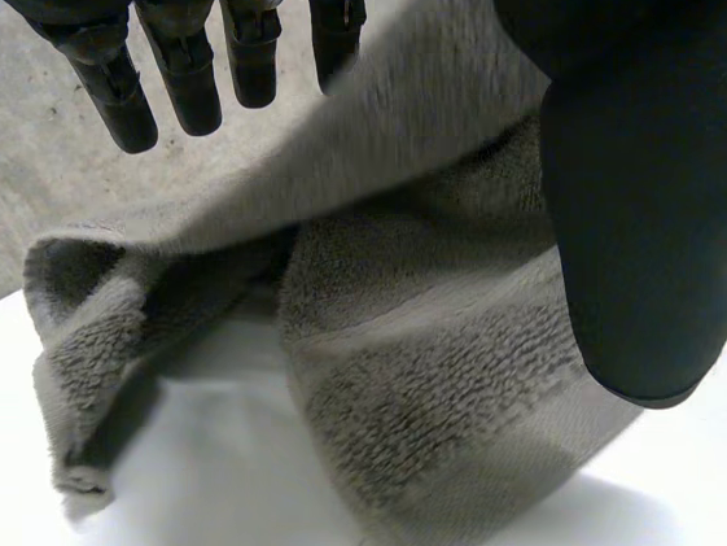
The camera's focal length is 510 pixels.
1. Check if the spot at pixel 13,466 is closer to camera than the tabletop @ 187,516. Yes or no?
no
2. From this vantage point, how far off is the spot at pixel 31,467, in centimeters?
The camera is separated from the spot at pixel 31,467 by 28.1 cm.
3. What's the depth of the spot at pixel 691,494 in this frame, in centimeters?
In camera coordinates, the spot at pixel 691,494 has a depth of 21.5 cm.
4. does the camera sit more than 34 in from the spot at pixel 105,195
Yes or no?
no
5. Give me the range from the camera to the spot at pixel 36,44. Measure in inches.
The distance between the lens and the spot at pixel 36,44 is 20.9 in.
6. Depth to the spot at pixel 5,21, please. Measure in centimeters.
From the lens, the spot at pixel 5,21 is about 51.0 cm away.
